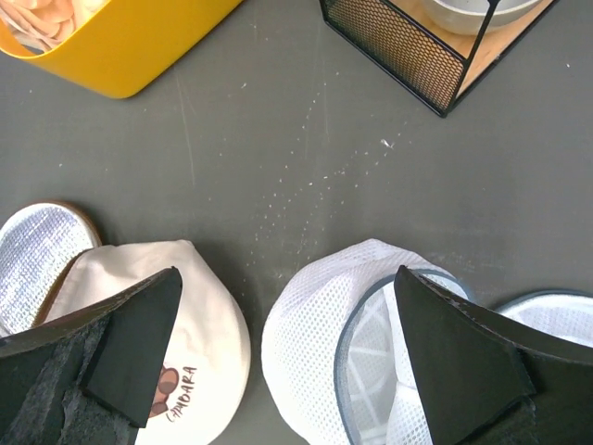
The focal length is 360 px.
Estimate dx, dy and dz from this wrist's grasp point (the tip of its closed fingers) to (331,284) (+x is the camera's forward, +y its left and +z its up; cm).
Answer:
(12.0, -2.9, -2.3)

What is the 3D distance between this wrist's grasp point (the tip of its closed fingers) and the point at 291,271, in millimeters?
210

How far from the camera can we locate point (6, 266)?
0.41 metres

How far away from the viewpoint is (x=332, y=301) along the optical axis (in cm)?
26.4

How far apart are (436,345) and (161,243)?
0.910 ft

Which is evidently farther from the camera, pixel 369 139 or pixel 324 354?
pixel 369 139

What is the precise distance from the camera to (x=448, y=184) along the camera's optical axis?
33.5 cm

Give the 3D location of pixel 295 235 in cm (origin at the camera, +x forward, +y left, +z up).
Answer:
(36.0, 0.1, -0.9)

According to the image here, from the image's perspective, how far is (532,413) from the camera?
6.4 centimetres

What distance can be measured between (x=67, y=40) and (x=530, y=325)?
1.465 feet

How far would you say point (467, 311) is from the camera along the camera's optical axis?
0.10 meters

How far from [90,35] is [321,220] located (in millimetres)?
255

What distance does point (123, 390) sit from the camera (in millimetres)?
100

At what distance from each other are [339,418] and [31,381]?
8.83 inches

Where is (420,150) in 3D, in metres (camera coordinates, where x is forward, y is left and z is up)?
(0.343, -0.117, 0.071)

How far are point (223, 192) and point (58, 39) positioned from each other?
21.6 centimetres

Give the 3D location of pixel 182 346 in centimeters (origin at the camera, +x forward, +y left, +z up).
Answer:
(28.8, 9.1, -9.6)

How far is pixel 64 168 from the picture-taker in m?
0.42

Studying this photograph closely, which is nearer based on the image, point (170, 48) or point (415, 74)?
point (415, 74)

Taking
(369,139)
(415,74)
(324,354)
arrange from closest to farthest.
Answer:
(324,354), (415,74), (369,139)

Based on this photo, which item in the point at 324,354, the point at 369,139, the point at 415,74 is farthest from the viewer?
the point at 369,139

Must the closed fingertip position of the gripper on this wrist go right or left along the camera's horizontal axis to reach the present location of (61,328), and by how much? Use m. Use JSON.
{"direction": "left", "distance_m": 0.052}

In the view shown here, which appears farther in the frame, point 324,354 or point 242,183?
point 242,183

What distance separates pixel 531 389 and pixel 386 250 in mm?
222

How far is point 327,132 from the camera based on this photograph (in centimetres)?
36.2

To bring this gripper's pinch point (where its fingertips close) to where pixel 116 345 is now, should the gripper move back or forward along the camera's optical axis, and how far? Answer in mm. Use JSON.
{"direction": "back", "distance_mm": 53}

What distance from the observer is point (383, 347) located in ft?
1.08
